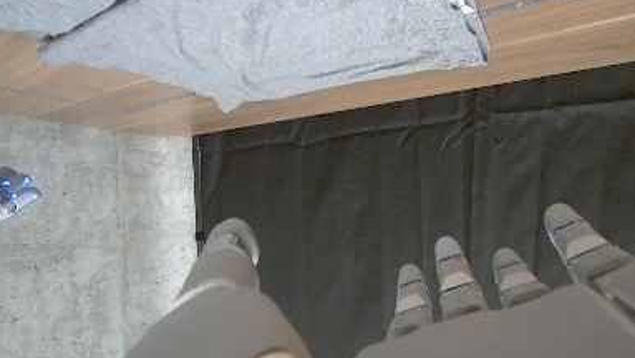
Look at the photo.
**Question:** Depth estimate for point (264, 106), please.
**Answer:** around 77.8 cm

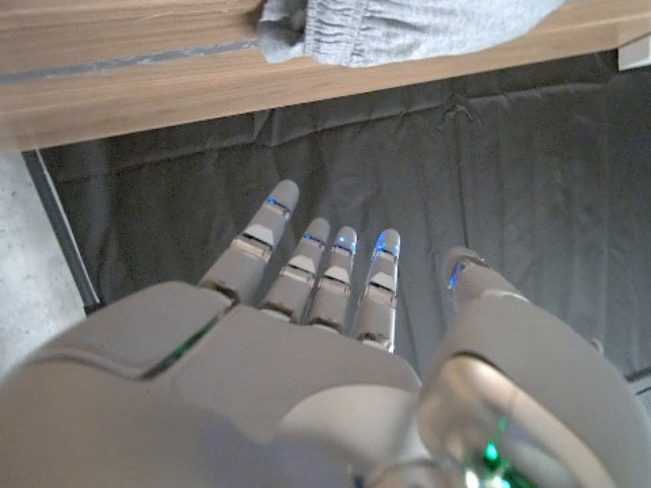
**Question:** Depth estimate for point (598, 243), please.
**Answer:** around 70.7 cm

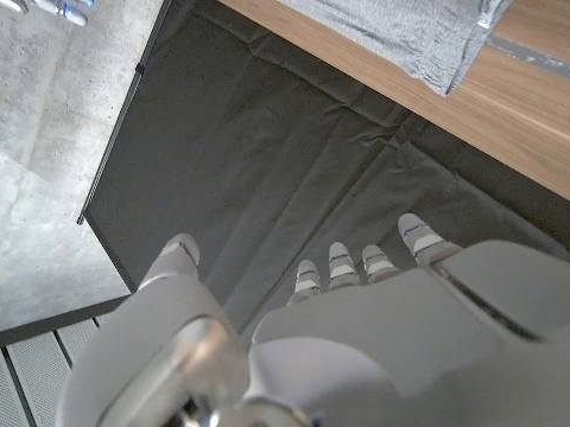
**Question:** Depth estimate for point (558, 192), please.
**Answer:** around 43.4 cm

